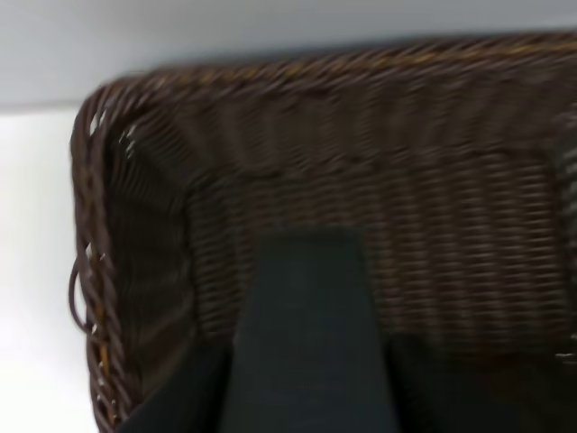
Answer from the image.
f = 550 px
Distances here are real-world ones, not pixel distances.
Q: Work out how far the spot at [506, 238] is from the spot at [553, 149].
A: 5.7 centimetres
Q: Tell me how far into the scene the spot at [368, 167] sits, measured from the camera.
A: Depth: 30.0 centimetres.
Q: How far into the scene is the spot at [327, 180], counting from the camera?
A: Roughly 29.9 centimetres from the viewpoint.
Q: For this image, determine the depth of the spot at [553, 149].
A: I'd estimate 30.9 centimetres.
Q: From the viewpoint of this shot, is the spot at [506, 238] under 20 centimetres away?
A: No
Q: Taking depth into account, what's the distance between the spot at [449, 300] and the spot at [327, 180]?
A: The distance is about 9.4 centimetres.
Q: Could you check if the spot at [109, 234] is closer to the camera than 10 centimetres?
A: No
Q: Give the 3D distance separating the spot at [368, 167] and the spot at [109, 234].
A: About 14.4 centimetres.
